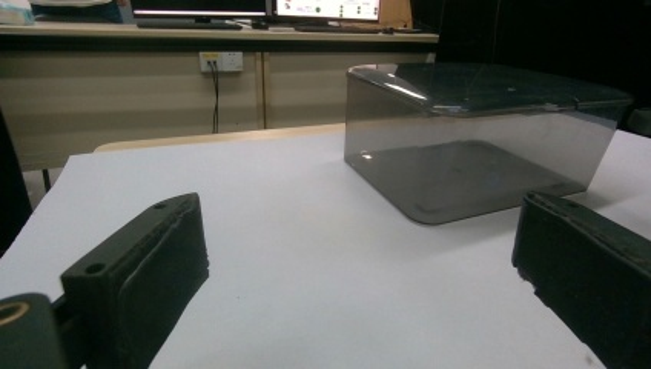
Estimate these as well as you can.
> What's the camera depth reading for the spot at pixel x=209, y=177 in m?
0.344 m
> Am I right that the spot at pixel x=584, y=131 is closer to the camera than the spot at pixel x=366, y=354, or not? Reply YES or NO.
NO
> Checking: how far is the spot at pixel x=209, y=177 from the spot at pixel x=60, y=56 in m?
1.213 m
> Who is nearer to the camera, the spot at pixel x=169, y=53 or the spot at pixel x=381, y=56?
The spot at pixel x=169, y=53
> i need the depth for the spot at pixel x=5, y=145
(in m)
0.911 m
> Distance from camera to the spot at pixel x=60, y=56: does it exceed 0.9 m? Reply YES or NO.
YES
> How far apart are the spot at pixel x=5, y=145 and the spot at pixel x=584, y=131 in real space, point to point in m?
1.273 m
